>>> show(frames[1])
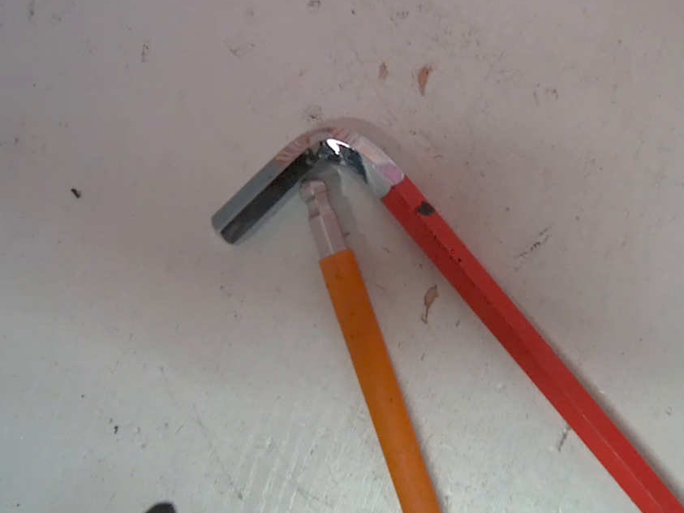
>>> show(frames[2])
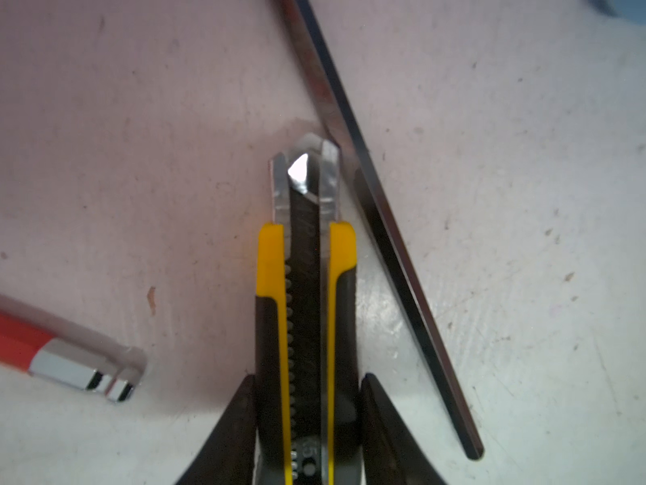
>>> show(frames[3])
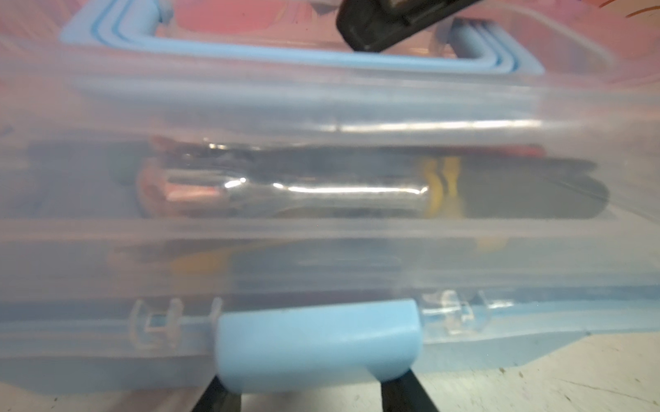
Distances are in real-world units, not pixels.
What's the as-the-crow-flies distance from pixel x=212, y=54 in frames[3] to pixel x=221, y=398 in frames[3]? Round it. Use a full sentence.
Measured in 3D, the distance from pixel x=212, y=54 in frames[3] to pixel x=221, y=398 in frames[3] is 0.08 m.
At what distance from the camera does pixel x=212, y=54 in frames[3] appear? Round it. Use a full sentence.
From the lens, pixel x=212, y=54 in frames[3] is about 0.06 m away.
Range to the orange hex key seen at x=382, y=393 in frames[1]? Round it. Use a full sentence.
Seen from the camera, the orange hex key seen at x=382, y=393 in frames[1] lies at a depth of 0.16 m.
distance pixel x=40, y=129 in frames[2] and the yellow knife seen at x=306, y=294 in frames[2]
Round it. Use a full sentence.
The vector from pixel x=40, y=129 in frames[2] to the yellow knife seen at x=306, y=294 in frames[2] has a length of 0.08 m.
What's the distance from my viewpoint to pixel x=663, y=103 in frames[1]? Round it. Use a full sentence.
Seen from the camera, pixel x=663, y=103 in frames[1] lies at a depth of 0.15 m.
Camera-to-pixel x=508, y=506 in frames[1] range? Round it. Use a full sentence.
The range from the camera to pixel x=508, y=506 in frames[1] is 0.16 m.
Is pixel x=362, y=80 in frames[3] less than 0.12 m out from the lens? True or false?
True
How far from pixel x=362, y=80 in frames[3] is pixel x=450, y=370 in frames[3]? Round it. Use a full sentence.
Between pixel x=450, y=370 in frames[3] and pixel x=362, y=80 in frames[3], the distance is 0.14 m.
